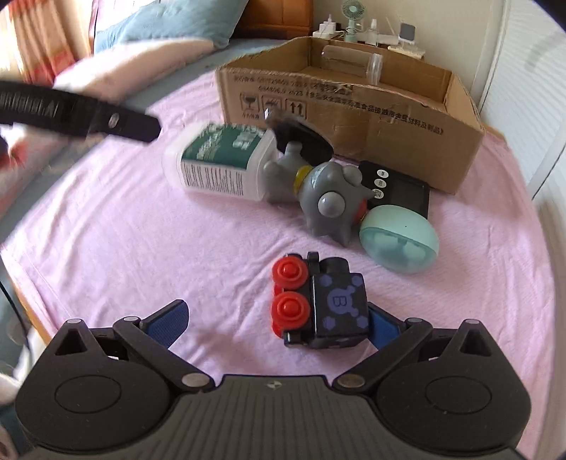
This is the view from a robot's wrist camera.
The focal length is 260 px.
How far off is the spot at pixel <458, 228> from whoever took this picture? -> I'd say 18.6 centimetres.
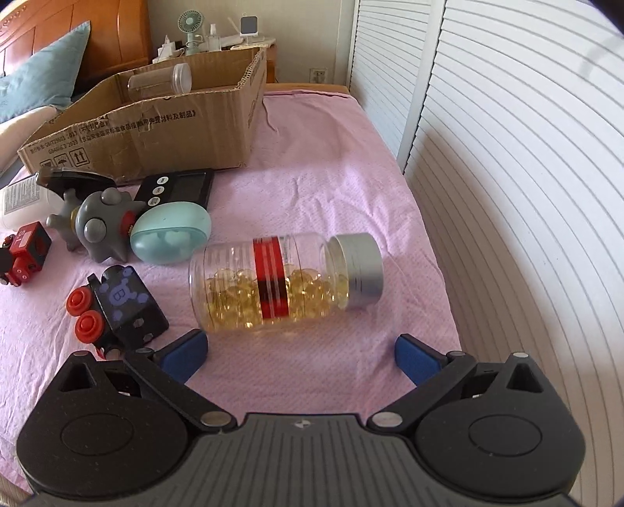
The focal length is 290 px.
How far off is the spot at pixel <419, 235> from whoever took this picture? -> I'd say 19.7 centimetres.
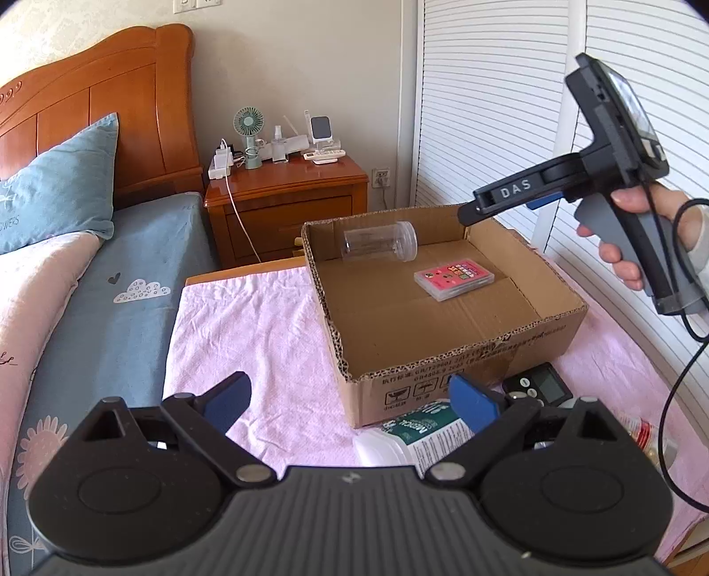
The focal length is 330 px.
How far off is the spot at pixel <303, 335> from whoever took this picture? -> I'd say 35.7 centimetres.
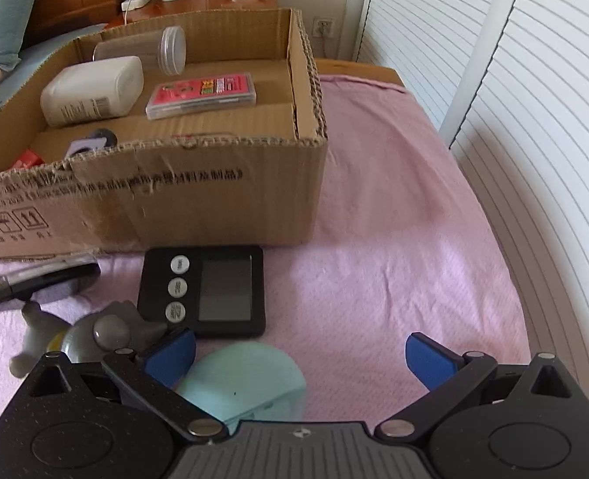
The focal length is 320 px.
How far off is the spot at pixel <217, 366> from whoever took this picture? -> I'd say 12.9 centimetres.
